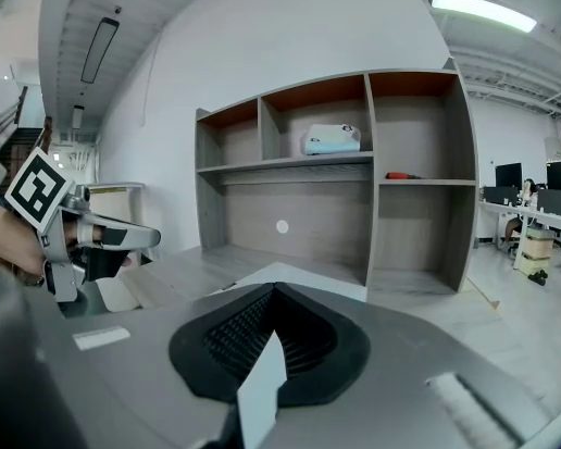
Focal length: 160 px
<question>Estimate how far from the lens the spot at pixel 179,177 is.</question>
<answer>That's 0.822m.</answer>
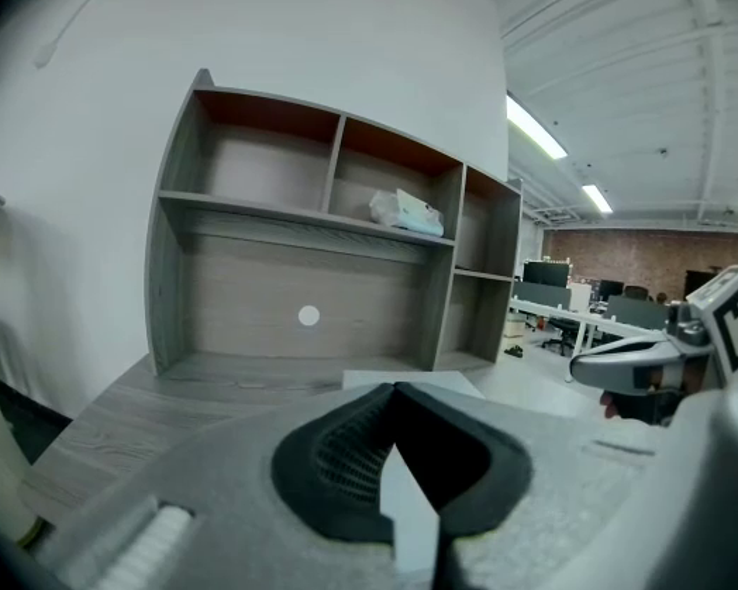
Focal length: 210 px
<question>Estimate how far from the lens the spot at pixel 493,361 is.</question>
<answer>That's 0.600m.</answer>
